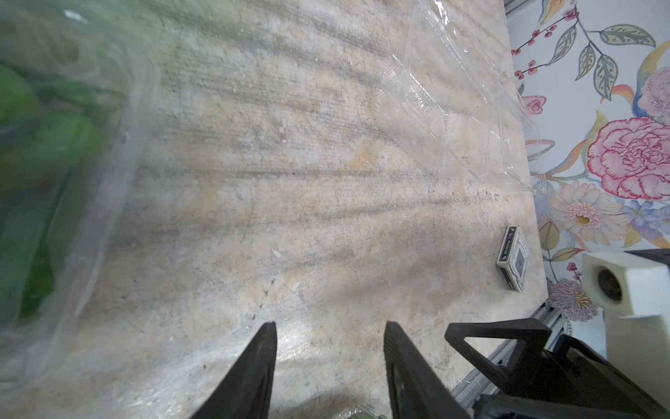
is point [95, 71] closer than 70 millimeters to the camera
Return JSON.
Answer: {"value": false}
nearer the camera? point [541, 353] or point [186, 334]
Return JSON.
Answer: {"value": "point [186, 334]"}
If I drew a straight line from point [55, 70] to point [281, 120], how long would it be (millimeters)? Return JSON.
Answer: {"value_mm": 129}
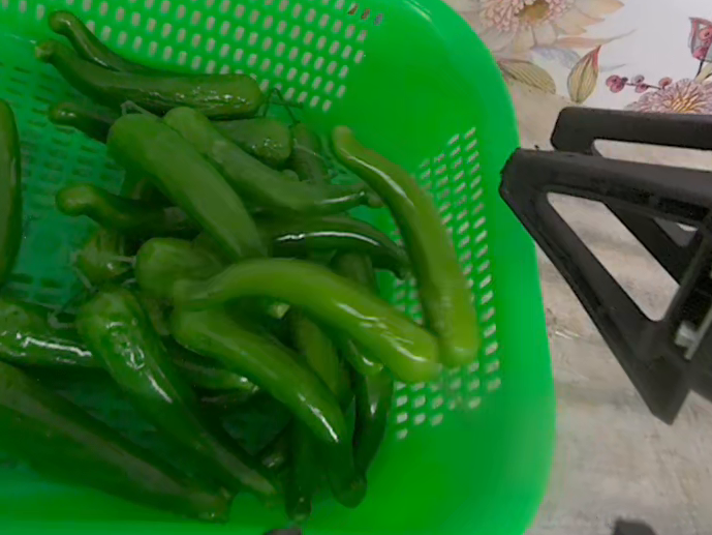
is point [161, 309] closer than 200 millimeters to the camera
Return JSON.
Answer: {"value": false}
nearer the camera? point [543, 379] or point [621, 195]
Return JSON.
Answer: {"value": "point [621, 195]"}
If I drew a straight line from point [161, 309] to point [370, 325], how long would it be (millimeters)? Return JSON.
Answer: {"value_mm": 79}
